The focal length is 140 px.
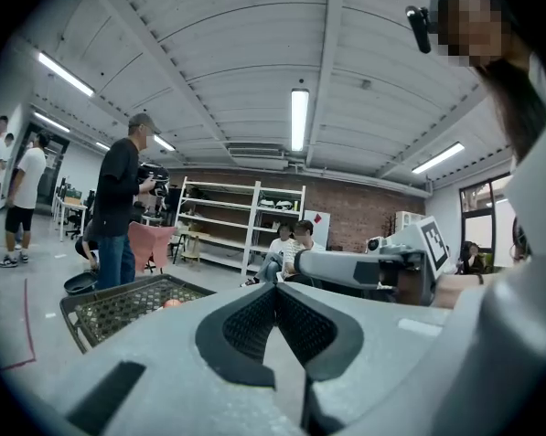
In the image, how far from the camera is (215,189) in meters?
3.58

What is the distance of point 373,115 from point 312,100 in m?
1.00

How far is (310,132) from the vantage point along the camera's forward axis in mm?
2339

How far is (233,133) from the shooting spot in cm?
272.8

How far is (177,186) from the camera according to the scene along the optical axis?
142.88 inches

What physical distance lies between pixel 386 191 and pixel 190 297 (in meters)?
4.74

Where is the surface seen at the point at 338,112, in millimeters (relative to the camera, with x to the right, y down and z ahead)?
(1036, -1656, 1727)

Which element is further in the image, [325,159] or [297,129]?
[325,159]

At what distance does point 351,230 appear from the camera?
3.29 m

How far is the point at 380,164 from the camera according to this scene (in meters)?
2.88

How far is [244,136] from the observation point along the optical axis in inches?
110.17

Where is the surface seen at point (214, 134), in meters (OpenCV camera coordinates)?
(-1.213, -1.716, 2.467)

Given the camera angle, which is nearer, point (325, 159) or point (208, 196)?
point (325, 159)

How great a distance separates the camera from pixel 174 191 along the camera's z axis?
354.6 centimetres

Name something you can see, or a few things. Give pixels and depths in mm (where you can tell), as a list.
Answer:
- plastic basket (109,305)
- apple (172,302): 400 mm

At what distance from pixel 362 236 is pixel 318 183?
183.6 cm

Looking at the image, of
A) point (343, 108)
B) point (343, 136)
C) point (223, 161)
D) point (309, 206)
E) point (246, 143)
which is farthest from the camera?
point (223, 161)

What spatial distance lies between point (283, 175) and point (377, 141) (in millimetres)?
2370
